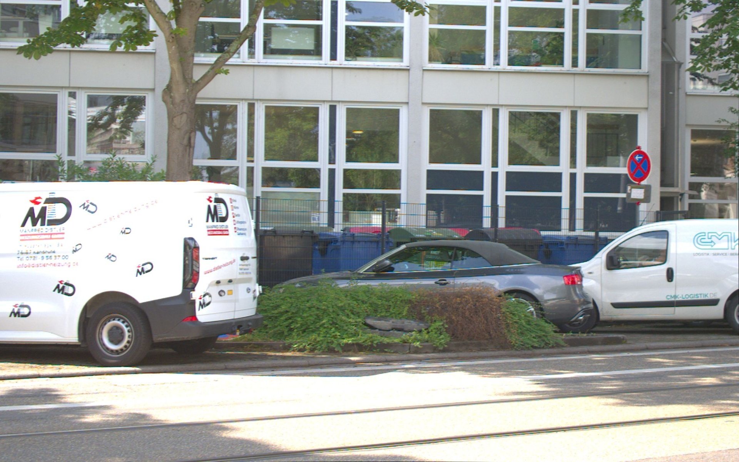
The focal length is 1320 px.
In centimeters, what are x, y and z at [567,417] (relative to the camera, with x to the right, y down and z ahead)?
(147, 140, 971)

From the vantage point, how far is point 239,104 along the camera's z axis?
29184 millimetres

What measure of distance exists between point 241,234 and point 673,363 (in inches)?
190

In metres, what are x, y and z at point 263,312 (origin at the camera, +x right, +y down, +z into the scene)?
(-1.16, 0.95, 14.68)

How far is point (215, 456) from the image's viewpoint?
7.81 m

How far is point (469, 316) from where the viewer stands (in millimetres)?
16174

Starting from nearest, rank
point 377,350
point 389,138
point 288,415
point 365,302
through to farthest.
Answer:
point 288,415, point 377,350, point 365,302, point 389,138

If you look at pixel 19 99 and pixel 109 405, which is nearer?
pixel 109 405

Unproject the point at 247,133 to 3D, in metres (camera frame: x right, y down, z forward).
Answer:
(-3.10, -2.38, 34.14)

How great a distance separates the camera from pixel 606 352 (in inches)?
613

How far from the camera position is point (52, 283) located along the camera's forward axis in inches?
544

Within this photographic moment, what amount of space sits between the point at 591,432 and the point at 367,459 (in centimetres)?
193

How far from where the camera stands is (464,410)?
9955 mm

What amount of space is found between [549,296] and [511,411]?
7.96 m

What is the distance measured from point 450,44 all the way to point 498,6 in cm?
162

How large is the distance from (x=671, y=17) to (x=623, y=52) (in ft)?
4.97

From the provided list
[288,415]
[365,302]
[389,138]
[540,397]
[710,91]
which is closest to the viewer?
[288,415]

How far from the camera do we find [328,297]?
16071 millimetres

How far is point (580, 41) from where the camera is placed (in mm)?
29807

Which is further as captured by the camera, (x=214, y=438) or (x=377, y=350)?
(x=377, y=350)

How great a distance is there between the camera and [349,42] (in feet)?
96.0

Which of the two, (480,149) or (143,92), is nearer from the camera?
(143,92)

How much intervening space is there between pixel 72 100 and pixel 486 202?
9325mm
